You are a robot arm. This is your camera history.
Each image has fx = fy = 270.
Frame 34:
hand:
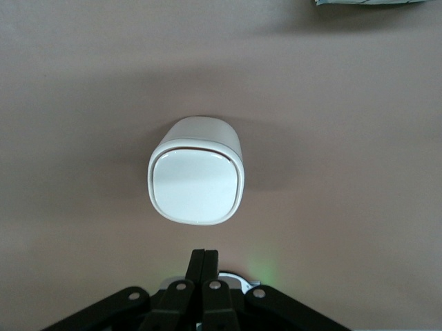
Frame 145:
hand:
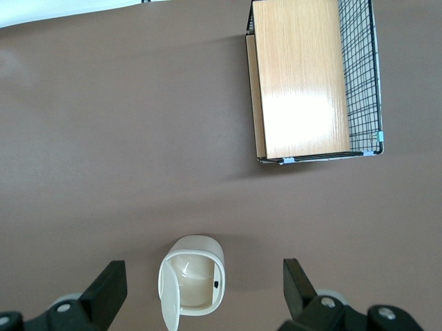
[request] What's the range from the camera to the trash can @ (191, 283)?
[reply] 61 cm
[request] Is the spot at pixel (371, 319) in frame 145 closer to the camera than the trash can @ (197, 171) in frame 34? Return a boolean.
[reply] True
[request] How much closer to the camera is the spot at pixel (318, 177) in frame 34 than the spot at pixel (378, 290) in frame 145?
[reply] 15 cm
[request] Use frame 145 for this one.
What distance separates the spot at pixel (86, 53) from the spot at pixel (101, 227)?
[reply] 43 cm
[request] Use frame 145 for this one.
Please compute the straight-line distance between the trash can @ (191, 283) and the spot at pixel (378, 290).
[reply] 47 cm
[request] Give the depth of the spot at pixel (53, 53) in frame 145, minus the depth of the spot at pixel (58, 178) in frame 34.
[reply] 12 cm
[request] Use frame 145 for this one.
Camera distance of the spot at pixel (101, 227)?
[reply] 66 cm
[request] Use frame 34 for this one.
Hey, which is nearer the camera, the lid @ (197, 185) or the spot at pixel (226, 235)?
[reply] The lid @ (197, 185)
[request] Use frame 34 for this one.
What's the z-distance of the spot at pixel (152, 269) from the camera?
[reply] 64 cm
